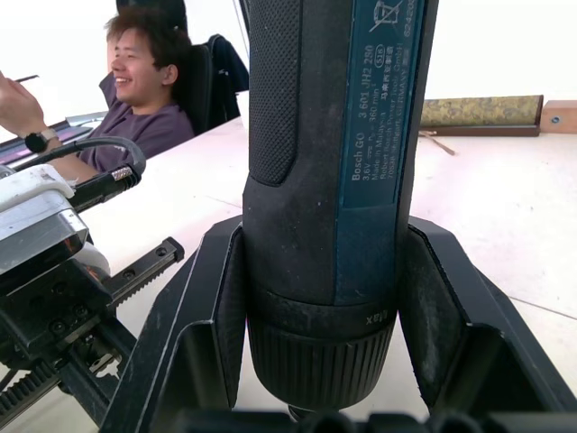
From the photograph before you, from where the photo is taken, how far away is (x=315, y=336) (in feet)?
0.248

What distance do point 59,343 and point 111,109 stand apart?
0.988 metres

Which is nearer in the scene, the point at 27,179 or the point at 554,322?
the point at 27,179

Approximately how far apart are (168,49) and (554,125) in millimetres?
846

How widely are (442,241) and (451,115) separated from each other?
501 mm

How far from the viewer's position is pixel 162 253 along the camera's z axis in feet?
0.567

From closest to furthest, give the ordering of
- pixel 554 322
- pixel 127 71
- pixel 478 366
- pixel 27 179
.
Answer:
pixel 478 366
pixel 27 179
pixel 554 322
pixel 127 71

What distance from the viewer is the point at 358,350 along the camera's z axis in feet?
0.254

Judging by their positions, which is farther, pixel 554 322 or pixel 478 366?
pixel 554 322

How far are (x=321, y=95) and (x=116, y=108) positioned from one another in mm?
1050

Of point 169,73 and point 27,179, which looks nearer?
point 27,179

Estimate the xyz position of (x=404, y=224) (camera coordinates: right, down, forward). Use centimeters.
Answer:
(2.4, 0.2, 7.4)

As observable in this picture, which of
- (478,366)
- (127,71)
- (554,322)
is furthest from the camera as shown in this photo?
(127,71)

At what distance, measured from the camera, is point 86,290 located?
0.138m

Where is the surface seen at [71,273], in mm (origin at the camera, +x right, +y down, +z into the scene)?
(-86, 23, 137)

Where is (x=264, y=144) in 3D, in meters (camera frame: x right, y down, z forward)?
(-0.005, -0.014, 0.069)

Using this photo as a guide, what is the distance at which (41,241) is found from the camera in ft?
0.317

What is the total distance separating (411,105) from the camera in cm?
6.5

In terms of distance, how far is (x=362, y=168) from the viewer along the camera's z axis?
6.4cm

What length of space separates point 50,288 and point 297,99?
0.126 m

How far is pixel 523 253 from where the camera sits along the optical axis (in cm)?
28.4

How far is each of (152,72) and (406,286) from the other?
971 millimetres

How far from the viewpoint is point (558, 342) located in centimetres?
21.3
